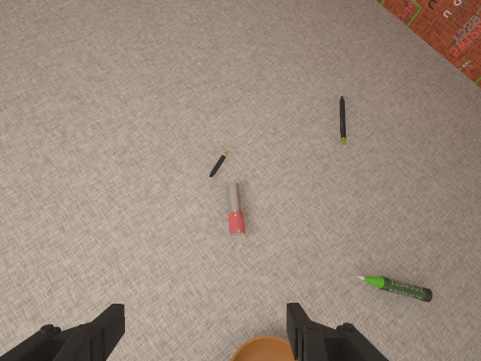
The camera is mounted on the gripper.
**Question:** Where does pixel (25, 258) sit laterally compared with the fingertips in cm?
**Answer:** left 24.2cm

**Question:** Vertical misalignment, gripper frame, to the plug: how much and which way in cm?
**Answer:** up 7.9cm

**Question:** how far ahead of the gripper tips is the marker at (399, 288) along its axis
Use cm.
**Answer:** 23.6cm

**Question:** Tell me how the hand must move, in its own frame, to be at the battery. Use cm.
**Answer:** right 1.2cm; up 1.7cm; forward 25.0cm

